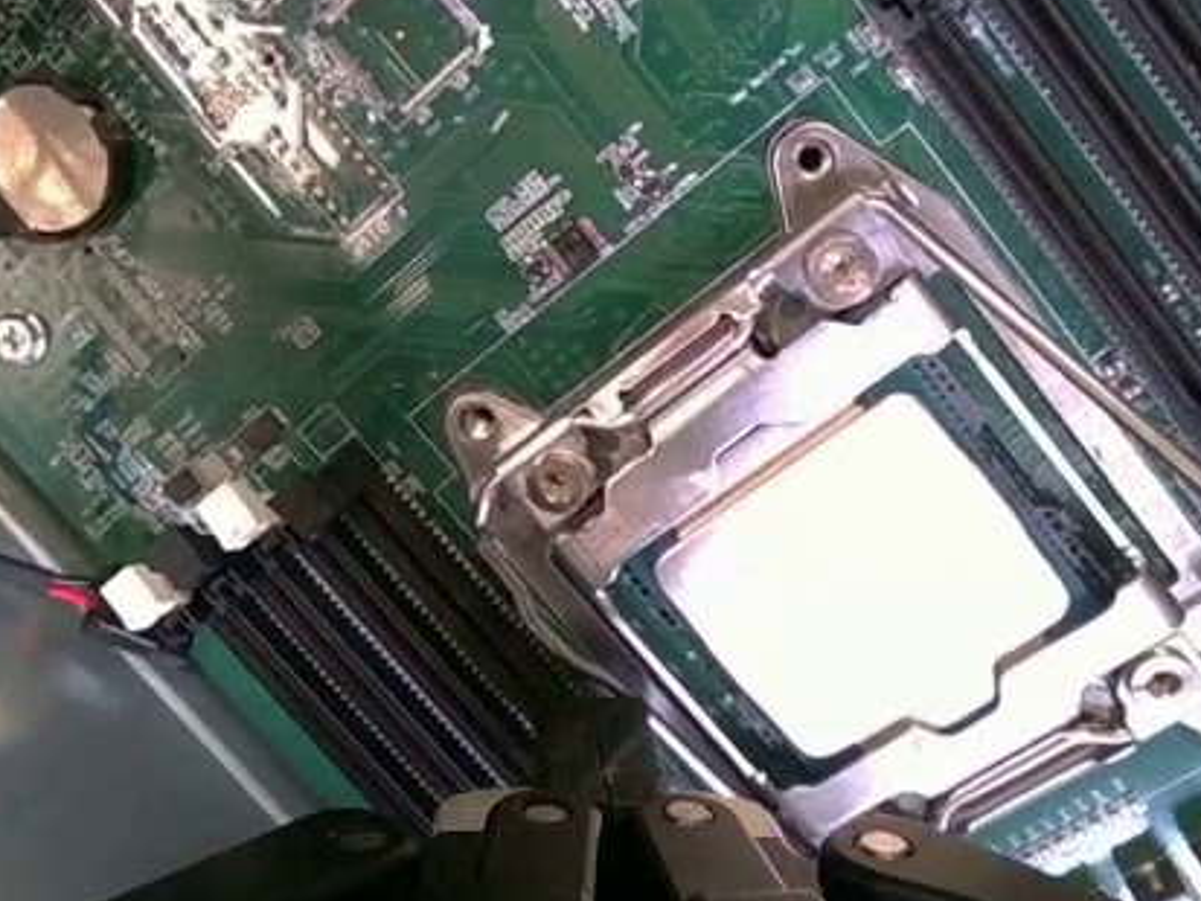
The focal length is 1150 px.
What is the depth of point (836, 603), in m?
0.153
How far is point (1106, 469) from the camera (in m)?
0.147
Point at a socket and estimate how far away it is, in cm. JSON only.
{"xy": [879, 539], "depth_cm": 15.0}
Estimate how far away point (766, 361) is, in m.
0.146
